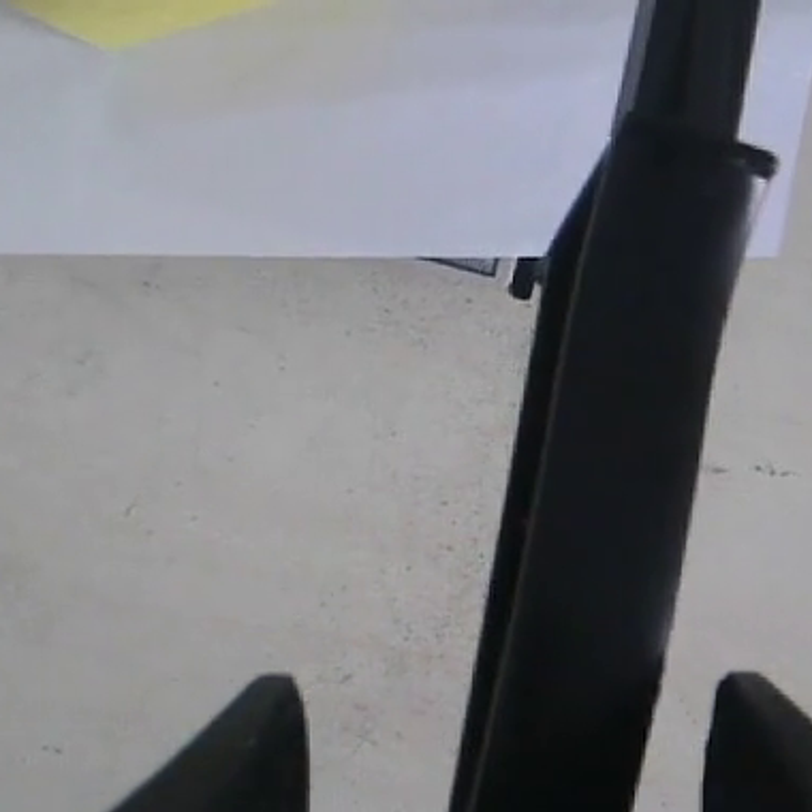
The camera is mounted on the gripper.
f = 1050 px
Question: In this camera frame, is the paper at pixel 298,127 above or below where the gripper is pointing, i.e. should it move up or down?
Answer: up

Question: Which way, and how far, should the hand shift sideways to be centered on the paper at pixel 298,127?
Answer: 4.6 centimetres to the left

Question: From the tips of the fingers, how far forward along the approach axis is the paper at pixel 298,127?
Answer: around 14.2 centimetres

